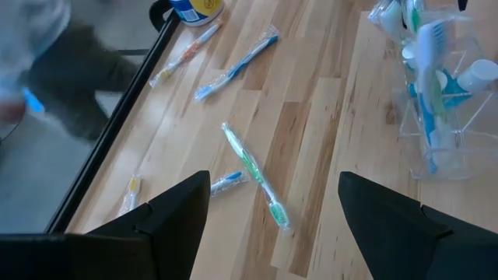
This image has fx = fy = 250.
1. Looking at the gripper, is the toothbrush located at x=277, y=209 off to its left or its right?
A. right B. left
A
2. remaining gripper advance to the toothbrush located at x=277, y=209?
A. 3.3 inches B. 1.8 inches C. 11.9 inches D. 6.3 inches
D
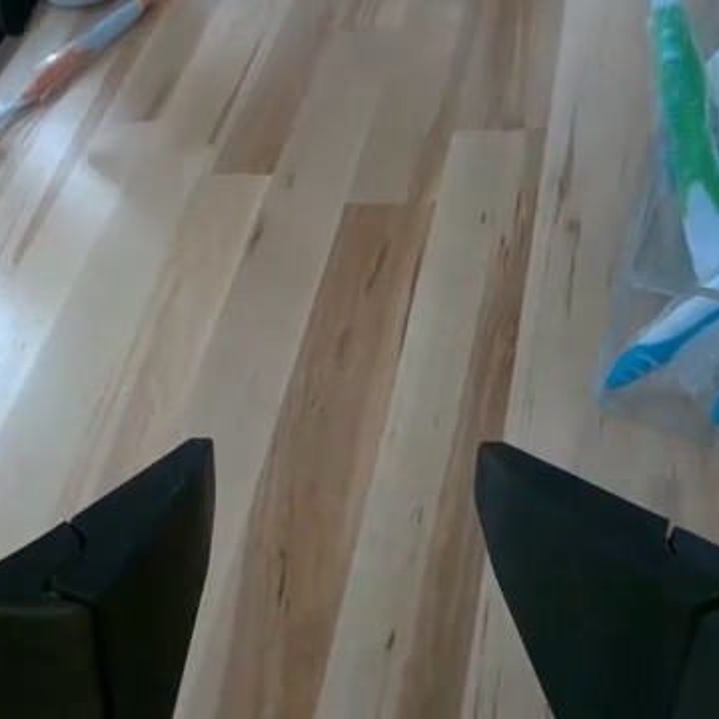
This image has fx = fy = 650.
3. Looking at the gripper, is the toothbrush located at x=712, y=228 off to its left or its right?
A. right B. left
A
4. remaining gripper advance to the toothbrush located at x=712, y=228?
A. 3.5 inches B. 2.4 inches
A
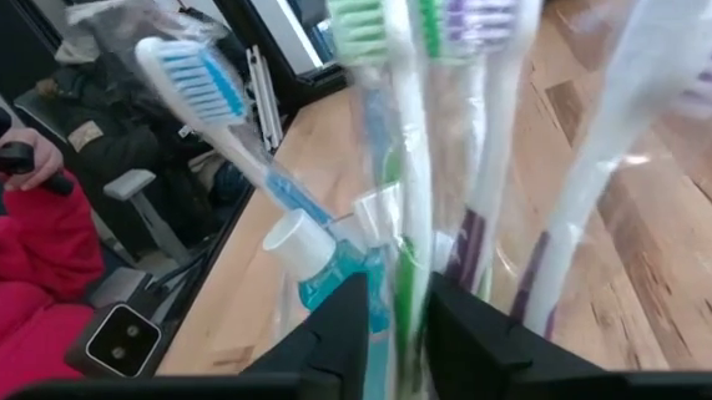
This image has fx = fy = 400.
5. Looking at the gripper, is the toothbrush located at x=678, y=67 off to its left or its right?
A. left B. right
B
